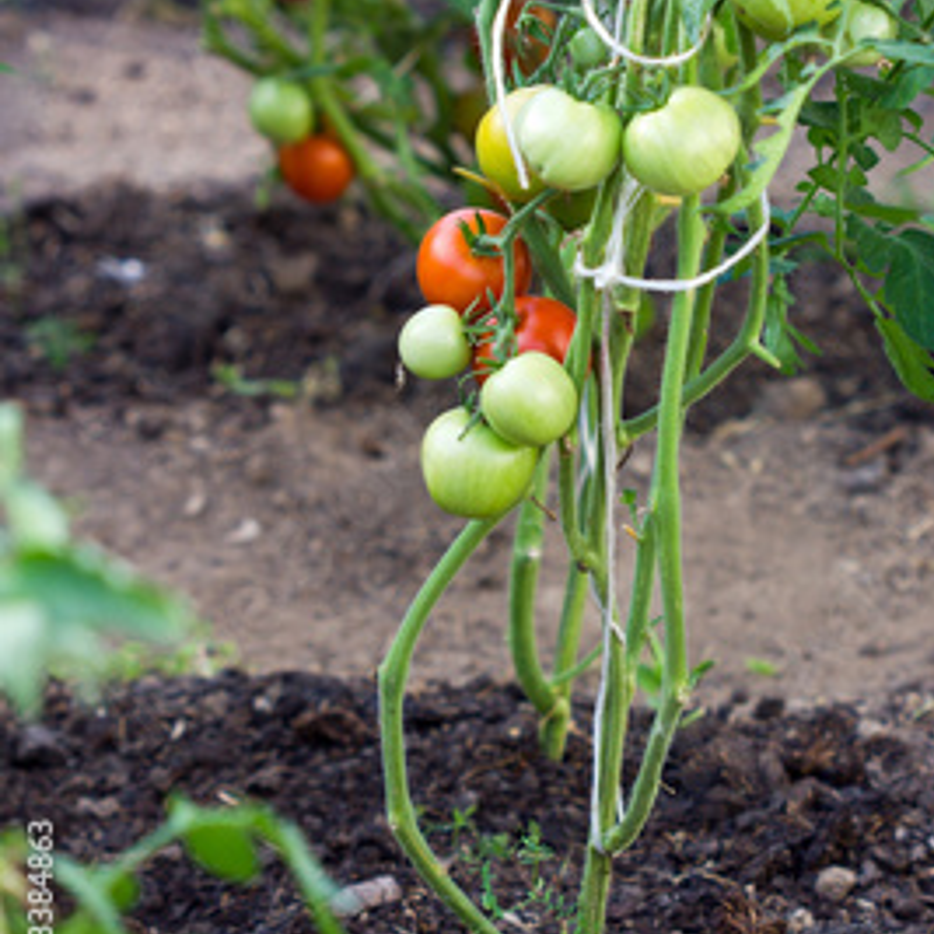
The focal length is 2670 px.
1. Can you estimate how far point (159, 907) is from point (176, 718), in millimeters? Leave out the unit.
295
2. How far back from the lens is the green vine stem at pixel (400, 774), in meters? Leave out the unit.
1.568
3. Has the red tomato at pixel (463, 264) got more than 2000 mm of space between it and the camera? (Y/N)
N
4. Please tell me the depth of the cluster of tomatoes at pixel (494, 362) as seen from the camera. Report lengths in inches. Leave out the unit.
58.6
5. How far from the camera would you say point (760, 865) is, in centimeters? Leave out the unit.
178.7
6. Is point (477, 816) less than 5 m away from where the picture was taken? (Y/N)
Y
